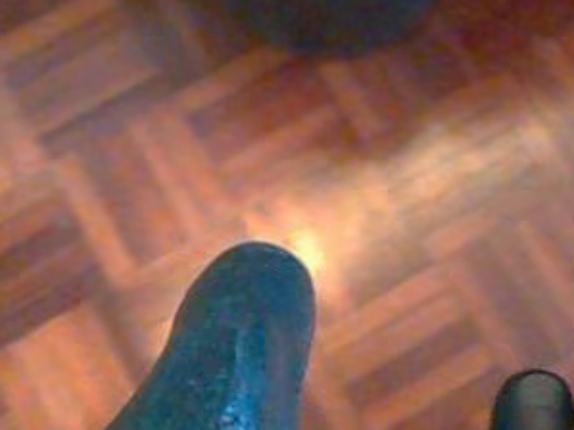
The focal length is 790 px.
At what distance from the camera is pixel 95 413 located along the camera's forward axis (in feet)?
2.209

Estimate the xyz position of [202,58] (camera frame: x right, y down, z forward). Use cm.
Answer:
(-7.6, -14.5, 73.3)

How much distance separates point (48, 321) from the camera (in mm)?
696

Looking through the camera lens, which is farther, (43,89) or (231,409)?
(43,89)

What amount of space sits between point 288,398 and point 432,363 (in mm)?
591

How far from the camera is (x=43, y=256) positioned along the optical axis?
709mm

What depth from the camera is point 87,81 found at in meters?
0.741

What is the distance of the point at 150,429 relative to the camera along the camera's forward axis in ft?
0.212

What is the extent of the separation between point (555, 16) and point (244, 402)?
70.9cm

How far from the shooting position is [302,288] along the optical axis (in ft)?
0.309

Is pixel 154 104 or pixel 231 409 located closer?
pixel 231 409

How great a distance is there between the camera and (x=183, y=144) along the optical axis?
716mm

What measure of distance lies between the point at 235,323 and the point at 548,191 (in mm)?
633

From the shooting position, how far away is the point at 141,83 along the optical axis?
735 millimetres

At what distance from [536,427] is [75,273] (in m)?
0.418

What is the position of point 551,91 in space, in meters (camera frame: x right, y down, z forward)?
(0.242, -0.115, 0.683)

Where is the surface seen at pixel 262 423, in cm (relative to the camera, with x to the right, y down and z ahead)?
(-0.2, 1.8, 6.8)

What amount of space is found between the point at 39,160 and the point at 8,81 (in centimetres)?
8.3

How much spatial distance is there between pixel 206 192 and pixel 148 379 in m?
0.635

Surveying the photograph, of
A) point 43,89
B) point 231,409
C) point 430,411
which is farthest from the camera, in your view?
point 43,89

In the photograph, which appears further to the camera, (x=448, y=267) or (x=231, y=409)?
(x=448, y=267)

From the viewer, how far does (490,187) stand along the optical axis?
67.1cm

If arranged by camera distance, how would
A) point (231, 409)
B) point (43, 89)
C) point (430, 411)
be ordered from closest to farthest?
point (231, 409), point (430, 411), point (43, 89)
